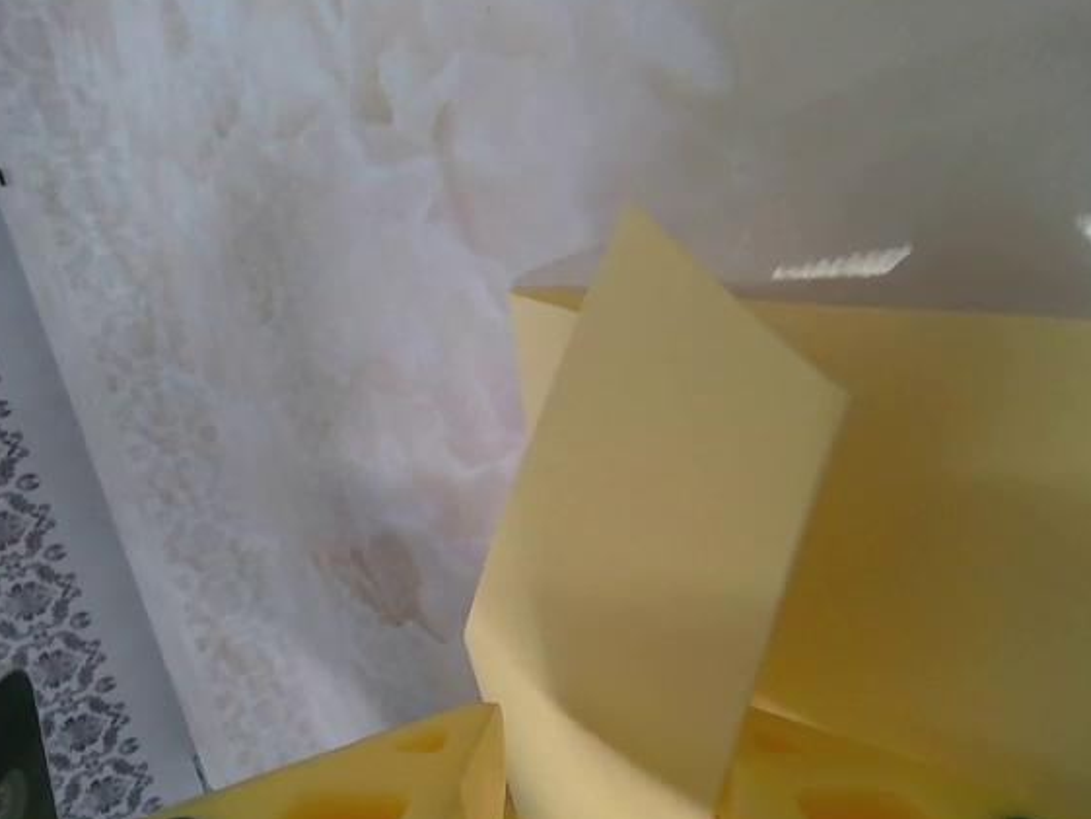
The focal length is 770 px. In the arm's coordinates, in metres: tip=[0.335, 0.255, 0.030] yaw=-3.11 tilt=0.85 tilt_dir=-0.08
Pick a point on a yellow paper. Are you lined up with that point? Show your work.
Yellow paper: at (644, 549)
Going straight down, the gripper lands at: (604, 739)
Offset right in the picture ≈ 0.006 m
Offset up in the picture ≈ 0.029 m
Picture right, in the arm's axes = (cos(yaw), sin(yaw)) = (cos(-3.11), sin(-3.11)) = (-1.000, -0.032)
Picture up, in the arm's axes = (-sin(yaw), cos(yaw)) = (0.032, -1.000)
Move = offset right × picture right + offset up × picture up = 0.006 × (-1.000, -0.032) + 0.029 × (0.032, -1.000) = (-0.005, -0.029) m
New position = tip + move = (0.335, 0.255) + (-0.005, -0.029) = (0.330, 0.226) m
Length of the move = √((-0.005)² + (-0.029)²) = 0.029 m
Lined up (within 0.02 m)? 0.029 ≥ 0.02, so no
